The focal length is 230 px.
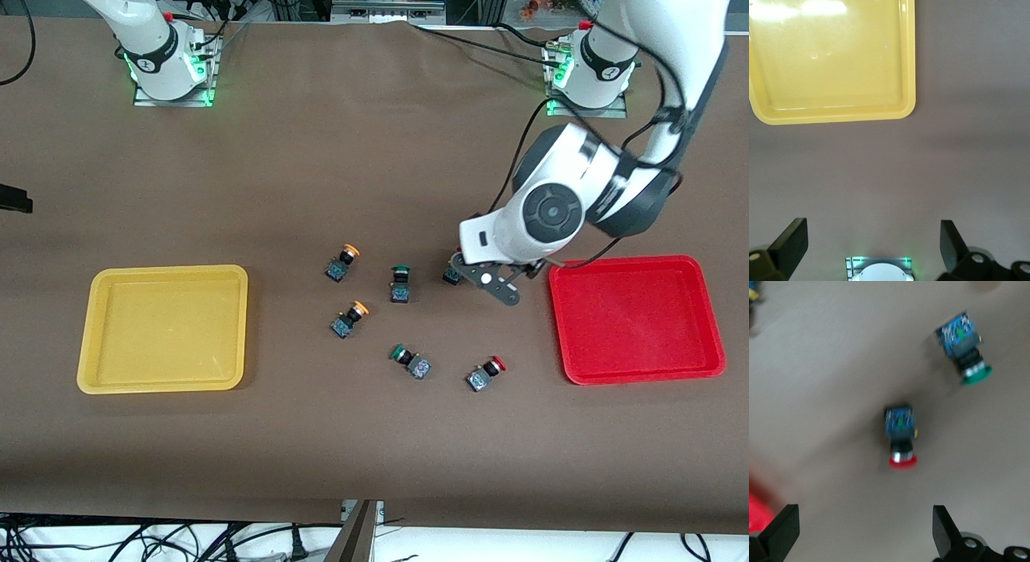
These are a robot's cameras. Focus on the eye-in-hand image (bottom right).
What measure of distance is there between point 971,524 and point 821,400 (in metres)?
0.313

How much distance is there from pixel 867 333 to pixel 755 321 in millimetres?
124

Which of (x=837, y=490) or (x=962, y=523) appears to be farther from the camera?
(x=962, y=523)

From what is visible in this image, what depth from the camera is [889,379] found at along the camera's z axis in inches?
11.24

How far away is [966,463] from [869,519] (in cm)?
16.8

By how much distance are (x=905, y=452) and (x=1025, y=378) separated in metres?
0.195

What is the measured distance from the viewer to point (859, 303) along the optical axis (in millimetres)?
255

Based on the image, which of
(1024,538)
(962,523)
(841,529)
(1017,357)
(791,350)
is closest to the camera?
(791,350)

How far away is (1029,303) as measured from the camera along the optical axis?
0.288 m

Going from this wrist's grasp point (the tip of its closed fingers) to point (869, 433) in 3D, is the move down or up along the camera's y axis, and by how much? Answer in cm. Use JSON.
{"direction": "up", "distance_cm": 4.8}

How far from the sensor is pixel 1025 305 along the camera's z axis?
0.288 meters

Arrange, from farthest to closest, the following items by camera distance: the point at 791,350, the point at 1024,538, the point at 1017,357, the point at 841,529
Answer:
the point at 1024,538 → the point at 841,529 → the point at 1017,357 → the point at 791,350

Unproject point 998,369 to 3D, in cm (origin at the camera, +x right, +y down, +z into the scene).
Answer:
(14.4, -6.9, 30.6)

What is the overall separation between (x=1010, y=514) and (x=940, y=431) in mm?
205

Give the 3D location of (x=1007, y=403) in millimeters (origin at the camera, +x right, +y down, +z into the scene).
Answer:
(165, -25, 323)

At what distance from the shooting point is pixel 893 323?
0.267 m

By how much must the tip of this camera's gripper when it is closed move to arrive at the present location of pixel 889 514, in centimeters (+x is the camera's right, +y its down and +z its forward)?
(1.7, 7.8, 18.1)

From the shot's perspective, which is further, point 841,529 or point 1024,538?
point 1024,538

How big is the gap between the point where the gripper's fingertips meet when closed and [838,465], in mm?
153

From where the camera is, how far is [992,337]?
0.292 meters

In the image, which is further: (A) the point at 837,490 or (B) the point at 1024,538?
(B) the point at 1024,538

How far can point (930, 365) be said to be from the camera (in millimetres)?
289

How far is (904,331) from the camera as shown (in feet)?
0.893

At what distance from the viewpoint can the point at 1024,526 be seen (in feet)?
1.307

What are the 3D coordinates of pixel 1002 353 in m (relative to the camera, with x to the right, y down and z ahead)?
(0.147, -0.089, 0.301)

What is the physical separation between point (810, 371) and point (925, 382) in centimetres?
14.2

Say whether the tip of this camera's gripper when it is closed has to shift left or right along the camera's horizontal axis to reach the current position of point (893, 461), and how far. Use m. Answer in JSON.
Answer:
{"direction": "right", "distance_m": 0.021}
